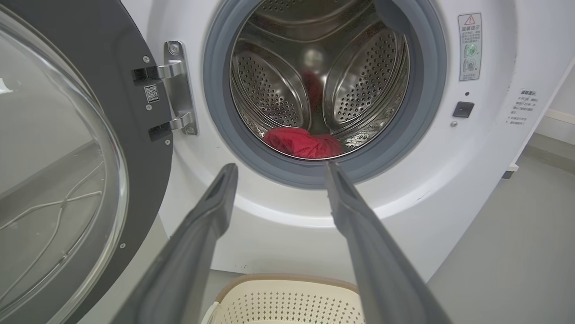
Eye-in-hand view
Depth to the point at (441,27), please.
0.264 m
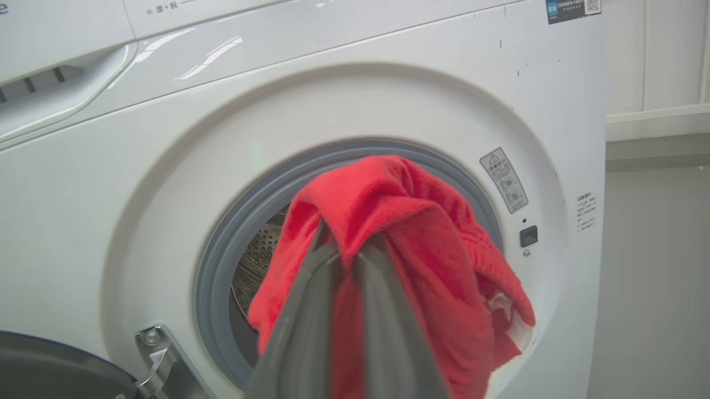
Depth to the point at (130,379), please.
0.229 m
